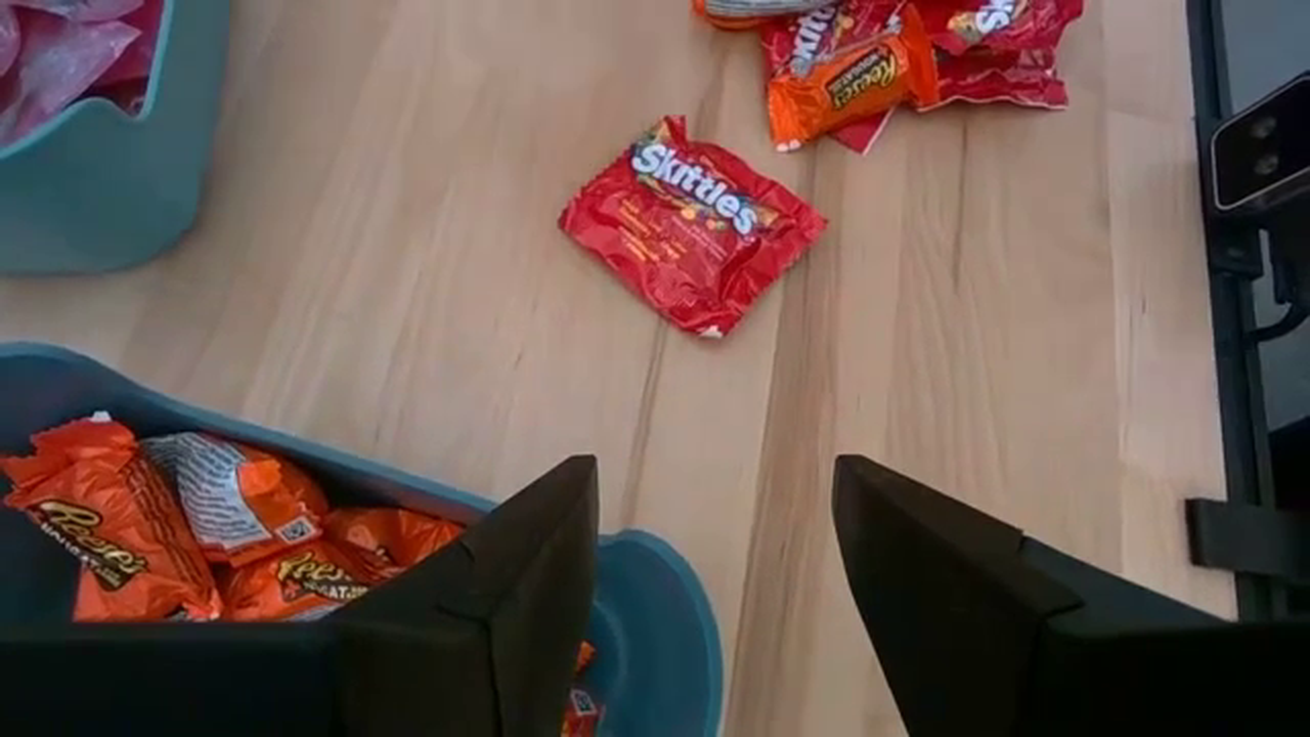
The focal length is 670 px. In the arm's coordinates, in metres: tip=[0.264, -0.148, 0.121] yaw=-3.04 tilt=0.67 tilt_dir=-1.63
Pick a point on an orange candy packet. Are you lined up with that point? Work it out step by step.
Orange candy packet: pixel (252, 500)
Where the gripper would land if it went straight down: (644, 545)
Gap right in the picture ≈ -0.111 m
Gap up in the picture ≈ 0.007 m
Picture right, in the arm's axes = (cos(yaw), sin(yaw)) = (cos(-3.04), sin(-3.04)) = (-0.995, -0.101)
Picture up, in the arm's axes = (-sin(yaw), cos(yaw)) = (0.101, -0.995)
Move = gap right × picture right + gap up × picture up = -0.111 × (-0.995, -0.101) + 0.007 × (0.101, -0.995) = (0.111, 0.004) m
Goal = tip + move = (0.264, -0.148) + (0.111, 0.004) = (0.375, -0.144) m
Length of the move = √(0.111² + 0.004²) = 0.111 m
Lined up (within 0.02 m)? 0.111 ≥ 0.02, so no
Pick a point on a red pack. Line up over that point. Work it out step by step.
Red pack: pixel (699, 228)
Where the gripper would land if it went straight down: (644, 545)
Gap right in the picture ≈ 0.019 m
Gap up in the picture ≈ 0.120 m
Picture right, in the arm's axes = (cos(yaw), sin(yaw)) = (cos(-3.04), sin(-3.04)) = (-0.995, -0.101)
Picture up, in the arm's axes = (-sin(yaw), cos(yaw)) = (0.101, -0.995)
Move = gap right × picture right + gap up × picture up = 0.019 × (-0.995, -0.101) + 0.120 × (0.101, -0.995) = (-0.007, -0.121) m
Goal = tip + move = (0.264, -0.148) + (-0.007, -0.121) = (0.257, -0.269) m
Length of the move = √((-0.007)² + (-0.121)²) = 0.121 m
Already lined up (within 0.02 m)? 0.121 ≥ 0.02, so no
